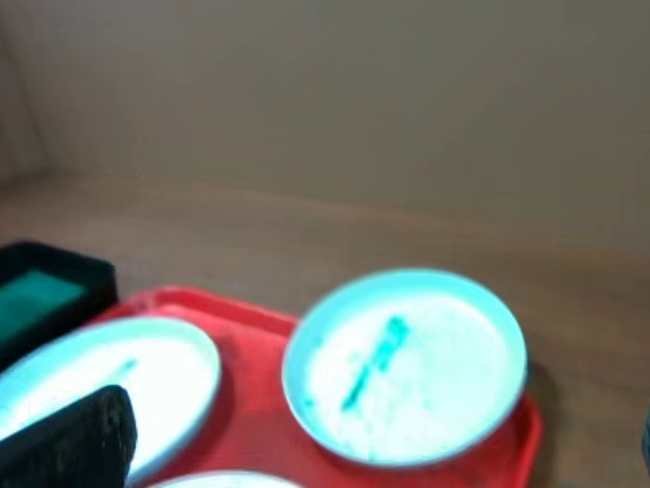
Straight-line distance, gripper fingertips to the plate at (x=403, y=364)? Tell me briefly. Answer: 32.8 centimeters away.
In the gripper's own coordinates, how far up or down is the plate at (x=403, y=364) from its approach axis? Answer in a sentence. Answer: Move the gripper 20.4 centimeters down.
